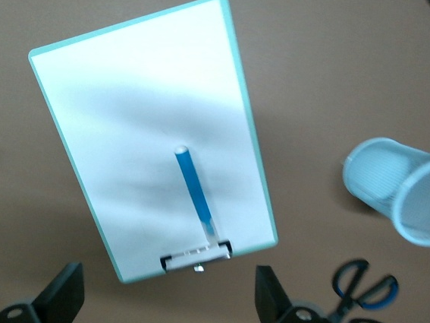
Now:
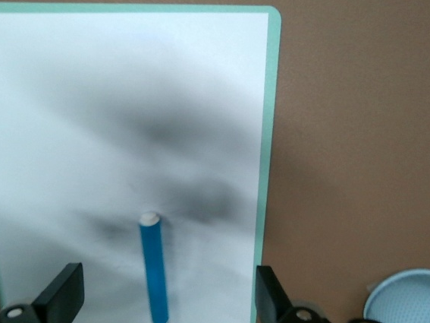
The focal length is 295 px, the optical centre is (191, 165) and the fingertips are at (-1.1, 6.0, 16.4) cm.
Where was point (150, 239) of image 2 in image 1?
[184, 161]
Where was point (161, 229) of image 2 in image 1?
[190, 155]
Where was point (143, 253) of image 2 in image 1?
[182, 173]
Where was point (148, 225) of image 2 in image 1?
[181, 153]
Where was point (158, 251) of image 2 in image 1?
[192, 169]
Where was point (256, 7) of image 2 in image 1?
out of view
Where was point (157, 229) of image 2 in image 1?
[188, 154]
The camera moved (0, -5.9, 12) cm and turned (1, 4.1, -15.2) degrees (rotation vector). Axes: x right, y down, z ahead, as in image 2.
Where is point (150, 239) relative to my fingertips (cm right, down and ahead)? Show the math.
In image 1: (184, 161)
Lens distortion: small
Corrected for the turn = (184, 161) rotated by (-1, -4.1, 15.2) degrees = (164, 162)
Disparity in y = 162 − 239 = -77 px
Pixels from centre = 162 − 165 = -3 px
Depth = (focal length × move down − pixels from centre × move ahead) ÷ disparity = (295 × (-5.9) − (-3) × 12) ÷ (-77) = (-1740.5 − (-36)) ÷ (-77) = -1704.5 ÷ (-77) = 22.1 cm
Right of the camera = (x − centre x) × depth ÷ focal length = (150 − 191) × 22.1 ÷ 295 = -3.1 cm
Down from the camera = (y − centre y) × depth ÷ focal length = (239 − 165) × 22.1 ÷ 295 = 5.5 cm
Offset = (right, down, depth) − fingertips = (-3.1, 5.5, 22.1) − (-1.1, 6.0, 16.4) = (-2.0, -0.5, 5.7) cm
Would closing now pinch that exact spot? no
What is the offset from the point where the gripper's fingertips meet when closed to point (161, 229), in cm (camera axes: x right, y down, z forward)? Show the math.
In image 1: (190, 155)
Lens distortion: small
Corrected for the turn = (190, 155) rotated by (-1, -4.1, 15.2) degrees = (171, 157)
Disparity in y = 157 − 229 = -72 px
Pixels from centre = 157 − 165 = -8 px
Depth = (focal length × move down − pixels from centre × move ahead) ÷ disparity = (295 × (-5.9) − (-8) × 12) ÷ (-72) = (-1740.5 − (-96)) ÷ (-72) = -1644.5 ÷ (-72) = 22.8 cm
Right of the camera = (x − centre x) × depth ÷ focal length = (161 − 191) × 22.8 ÷ 295 = -2.3 cm
Down from the camera = (y − centre y) × depth ÷ focal length = (229 − 165) × 22.8 ÷ 295 = 4.9 cm
Offset = (right, down, depth) − fingertips = (-2.3, 4.9, 22.8) − (-1.1, 6.0, 16.4) = (-1.2, -1.1, 6.4) cm
Would closing now pinch that exact spot? no
